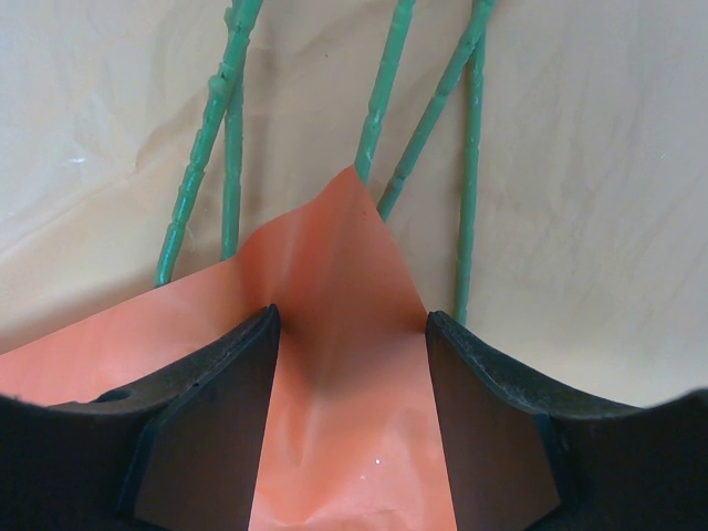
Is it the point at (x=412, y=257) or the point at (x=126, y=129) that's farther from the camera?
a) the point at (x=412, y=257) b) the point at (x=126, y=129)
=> a
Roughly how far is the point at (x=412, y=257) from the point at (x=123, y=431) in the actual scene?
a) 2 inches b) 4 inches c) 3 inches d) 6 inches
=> b
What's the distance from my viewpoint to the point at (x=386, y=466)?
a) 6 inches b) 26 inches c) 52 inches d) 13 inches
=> a
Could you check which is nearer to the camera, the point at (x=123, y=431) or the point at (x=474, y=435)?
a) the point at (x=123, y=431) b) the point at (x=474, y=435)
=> a
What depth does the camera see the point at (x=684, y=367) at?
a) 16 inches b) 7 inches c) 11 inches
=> b
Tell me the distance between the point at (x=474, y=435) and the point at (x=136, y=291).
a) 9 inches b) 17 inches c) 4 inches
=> c
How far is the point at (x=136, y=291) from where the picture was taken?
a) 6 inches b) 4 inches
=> a
